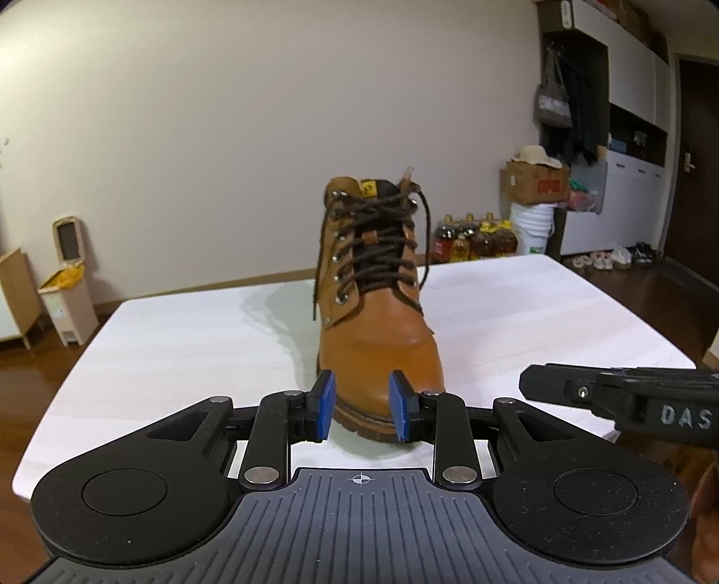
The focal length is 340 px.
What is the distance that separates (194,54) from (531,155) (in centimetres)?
205.2

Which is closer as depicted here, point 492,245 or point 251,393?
point 251,393

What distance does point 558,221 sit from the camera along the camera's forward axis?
2.011 m

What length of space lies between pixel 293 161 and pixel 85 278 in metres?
1.520

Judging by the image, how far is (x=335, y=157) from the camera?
1.750 meters

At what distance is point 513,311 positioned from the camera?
467mm

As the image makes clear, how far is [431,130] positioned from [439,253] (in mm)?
768

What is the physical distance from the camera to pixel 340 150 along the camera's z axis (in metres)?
1.736

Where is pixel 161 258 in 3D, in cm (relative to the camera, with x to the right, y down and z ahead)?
(-116.8, -22.4, 173.8)

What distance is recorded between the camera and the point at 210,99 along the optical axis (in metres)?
1.406

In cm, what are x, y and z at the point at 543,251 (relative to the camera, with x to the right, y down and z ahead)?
(126.9, -30.7, 208.3)

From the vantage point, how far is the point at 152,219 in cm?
161.4

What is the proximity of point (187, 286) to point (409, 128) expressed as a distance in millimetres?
1617

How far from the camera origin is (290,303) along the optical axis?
19.86 inches

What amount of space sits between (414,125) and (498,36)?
36.36 inches

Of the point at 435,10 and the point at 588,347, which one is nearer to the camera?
the point at 588,347

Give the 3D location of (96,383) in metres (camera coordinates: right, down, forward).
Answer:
(-0.343, 0.114, 0.330)

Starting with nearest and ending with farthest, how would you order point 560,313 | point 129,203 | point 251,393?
point 251,393, point 560,313, point 129,203

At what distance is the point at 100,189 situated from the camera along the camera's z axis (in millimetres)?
1423

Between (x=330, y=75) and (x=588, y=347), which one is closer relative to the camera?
(x=588, y=347)

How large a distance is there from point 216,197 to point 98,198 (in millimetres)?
747

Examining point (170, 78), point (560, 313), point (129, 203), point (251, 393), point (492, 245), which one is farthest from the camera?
point (492, 245)

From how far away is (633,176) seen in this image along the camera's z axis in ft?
6.354
